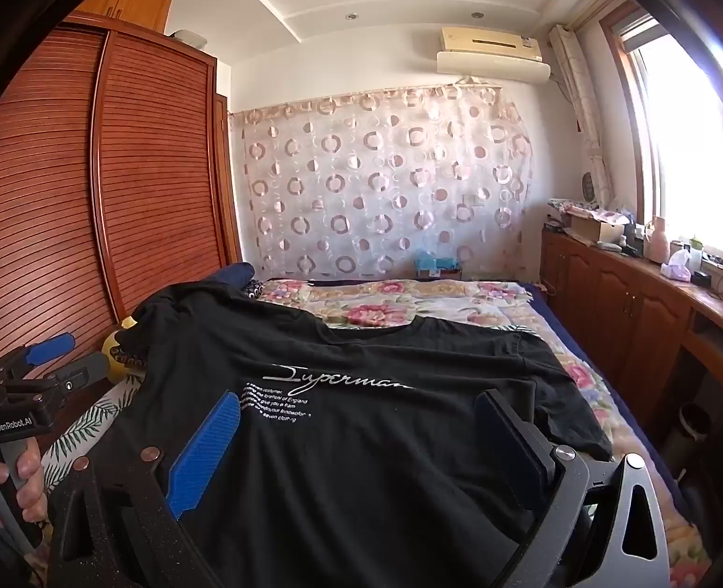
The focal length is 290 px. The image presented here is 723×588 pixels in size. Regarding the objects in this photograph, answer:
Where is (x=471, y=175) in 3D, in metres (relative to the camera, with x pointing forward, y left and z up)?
(1.829, -0.784, 0.848)

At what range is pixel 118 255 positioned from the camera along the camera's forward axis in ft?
2.271

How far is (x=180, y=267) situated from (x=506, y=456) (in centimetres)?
123.4

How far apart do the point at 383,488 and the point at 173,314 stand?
380 millimetres

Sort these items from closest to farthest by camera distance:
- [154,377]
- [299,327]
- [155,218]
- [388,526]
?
[388,526] < [154,377] < [299,327] < [155,218]

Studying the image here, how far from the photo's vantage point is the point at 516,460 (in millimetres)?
67

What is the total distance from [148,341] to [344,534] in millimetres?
344

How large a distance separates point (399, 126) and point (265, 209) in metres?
1.197

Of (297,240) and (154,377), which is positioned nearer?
(154,377)

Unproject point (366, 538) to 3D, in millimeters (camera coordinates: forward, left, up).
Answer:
(146, -5, -168)

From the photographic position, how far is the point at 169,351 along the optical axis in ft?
1.059

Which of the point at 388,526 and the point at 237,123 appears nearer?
the point at 388,526

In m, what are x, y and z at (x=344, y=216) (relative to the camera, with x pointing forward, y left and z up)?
(2.067, 0.124, 0.573)

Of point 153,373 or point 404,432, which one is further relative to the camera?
point 153,373

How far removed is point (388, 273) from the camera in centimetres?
216.1

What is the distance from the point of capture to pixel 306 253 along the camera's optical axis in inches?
86.43

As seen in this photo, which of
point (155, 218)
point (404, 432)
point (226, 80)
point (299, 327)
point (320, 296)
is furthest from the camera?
point (226, 80)

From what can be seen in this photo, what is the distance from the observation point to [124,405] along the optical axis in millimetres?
283

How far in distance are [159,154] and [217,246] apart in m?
0.554

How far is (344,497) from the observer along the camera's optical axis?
0.184 metres

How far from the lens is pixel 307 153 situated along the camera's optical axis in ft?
6.372

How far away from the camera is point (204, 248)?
3.841 feet

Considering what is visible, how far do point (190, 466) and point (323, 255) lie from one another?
2.160 m
